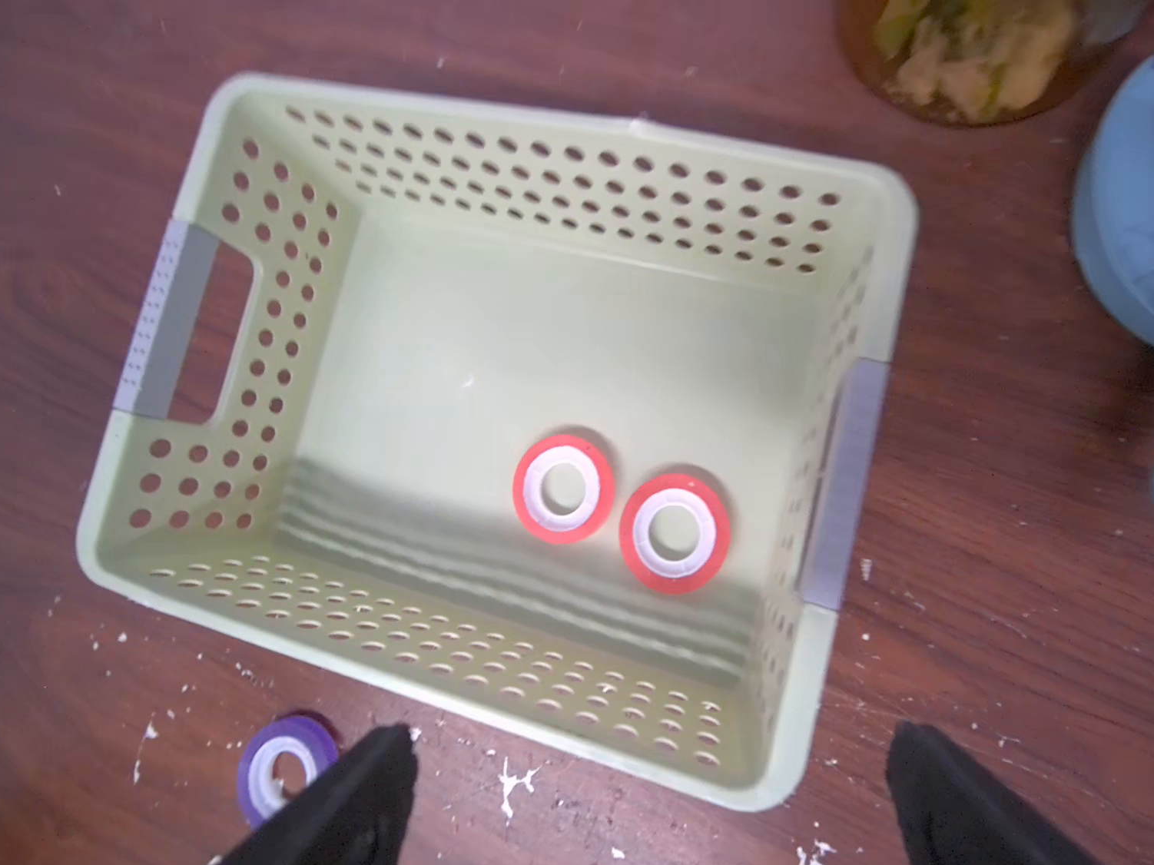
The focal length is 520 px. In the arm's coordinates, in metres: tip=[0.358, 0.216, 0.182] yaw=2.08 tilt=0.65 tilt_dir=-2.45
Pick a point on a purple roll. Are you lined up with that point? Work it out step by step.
Purple roll: at (296, 737)
Going straight down, the gripper lands at: (672, 634)
Error right in the picture ≈ -0.200 m
Error up in the picture ≈ -0.055 m
Picture right, in the arm's axes = (cos(yaw), sin(yaw)) = (cos(2.08), sin(2.08)) = (-0.487, 0.873)
Picture up, in the arm's axes = (-sin(yaw), cos(yaw)) = (-0.873, -0.487)
Move = error right × picture right + error up × picture up = -0.200 × (-0.487, 0.873) + (-0.055) × (-0.873, -0.487) = (0.145, -0.148) m
New position = tip + move = (0.358, 0.216) + (0.145, -0.148) = (0.503, 0.068) m
Distance to move = √(0.145² + (-0.148)²) = 0.207 m
Lined up (within 0.02 m)? 0.207 ≥ 0.02, so no
